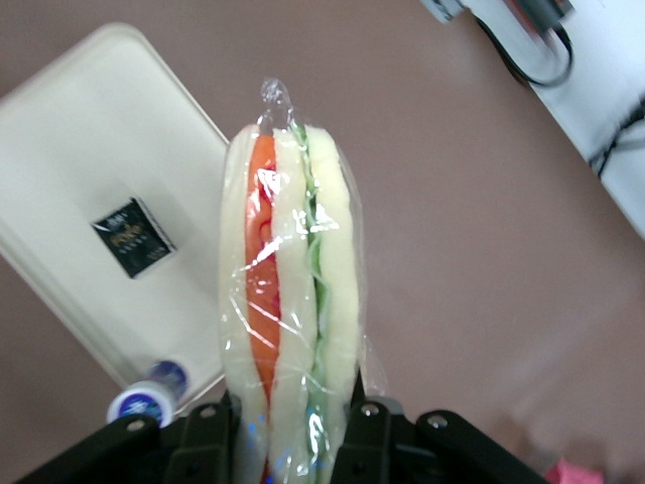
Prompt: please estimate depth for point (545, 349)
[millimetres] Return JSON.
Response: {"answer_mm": 494}

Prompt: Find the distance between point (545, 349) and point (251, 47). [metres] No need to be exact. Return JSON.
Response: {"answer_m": 0.52}

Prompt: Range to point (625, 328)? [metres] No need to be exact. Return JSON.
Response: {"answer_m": 0.50}

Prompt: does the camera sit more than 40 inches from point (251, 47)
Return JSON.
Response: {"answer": false}

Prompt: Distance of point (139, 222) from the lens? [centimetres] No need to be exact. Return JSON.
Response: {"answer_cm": 41}

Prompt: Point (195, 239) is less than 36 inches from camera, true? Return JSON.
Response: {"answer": true}

